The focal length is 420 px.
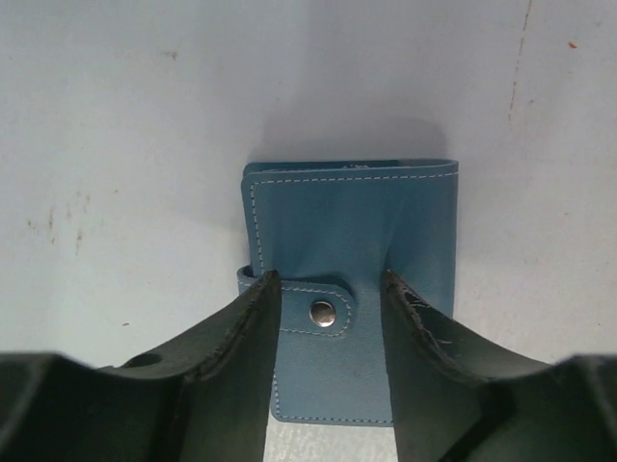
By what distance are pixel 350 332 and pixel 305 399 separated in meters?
0.04

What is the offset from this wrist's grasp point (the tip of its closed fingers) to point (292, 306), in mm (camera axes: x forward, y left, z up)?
(5, 13, -10)

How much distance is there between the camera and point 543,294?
15.6 cm

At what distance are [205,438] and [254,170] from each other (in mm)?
109

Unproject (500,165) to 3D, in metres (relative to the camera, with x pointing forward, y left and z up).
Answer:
(0.145, -0.069, 0.024)

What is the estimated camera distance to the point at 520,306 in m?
0.16

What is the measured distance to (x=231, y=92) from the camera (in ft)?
0.50

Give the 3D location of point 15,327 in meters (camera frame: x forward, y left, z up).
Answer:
(0.202, 0.138, -0.046)

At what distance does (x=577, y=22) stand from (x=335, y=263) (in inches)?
4.44

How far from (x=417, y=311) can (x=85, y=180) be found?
144 millimetres

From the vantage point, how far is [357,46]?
0.14 metres

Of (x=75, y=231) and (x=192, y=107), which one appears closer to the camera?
(x=192, y=107)

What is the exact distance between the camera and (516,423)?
0.141ft

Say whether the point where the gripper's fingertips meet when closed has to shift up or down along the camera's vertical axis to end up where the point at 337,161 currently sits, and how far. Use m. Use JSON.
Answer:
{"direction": "up", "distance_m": 0.044}

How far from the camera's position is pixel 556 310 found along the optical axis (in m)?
0.16

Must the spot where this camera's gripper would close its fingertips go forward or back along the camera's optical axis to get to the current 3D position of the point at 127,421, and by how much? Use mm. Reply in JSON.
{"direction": "back", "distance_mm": 104}

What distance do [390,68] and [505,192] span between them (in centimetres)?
6.1

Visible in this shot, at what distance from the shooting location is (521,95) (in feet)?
0.45

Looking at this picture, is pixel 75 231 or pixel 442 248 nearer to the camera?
pixel 442 248

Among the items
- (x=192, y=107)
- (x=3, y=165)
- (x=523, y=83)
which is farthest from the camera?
(x=3, y=165)

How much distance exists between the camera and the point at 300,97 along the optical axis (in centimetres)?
15.0

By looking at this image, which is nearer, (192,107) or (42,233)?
(192,107)

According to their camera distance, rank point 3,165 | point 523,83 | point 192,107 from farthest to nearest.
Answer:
point 3,165
point 192,107
point 523,83

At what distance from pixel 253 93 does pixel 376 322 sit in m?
0.10

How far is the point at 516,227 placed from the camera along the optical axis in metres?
0.15

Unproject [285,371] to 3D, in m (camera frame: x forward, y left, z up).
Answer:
(0.164, 0.009, -0.055)

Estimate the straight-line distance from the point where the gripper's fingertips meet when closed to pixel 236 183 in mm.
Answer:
53
